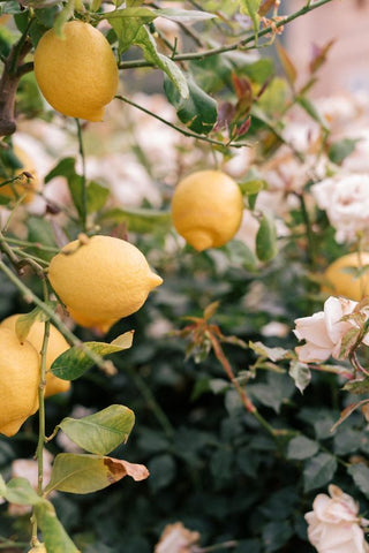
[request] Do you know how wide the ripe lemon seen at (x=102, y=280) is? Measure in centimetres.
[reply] Around 7.0cm
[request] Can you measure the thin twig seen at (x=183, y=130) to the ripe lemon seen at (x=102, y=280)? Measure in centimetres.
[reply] Around 16.6cm
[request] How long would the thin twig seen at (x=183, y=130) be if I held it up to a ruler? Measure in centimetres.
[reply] Around 12.4cm
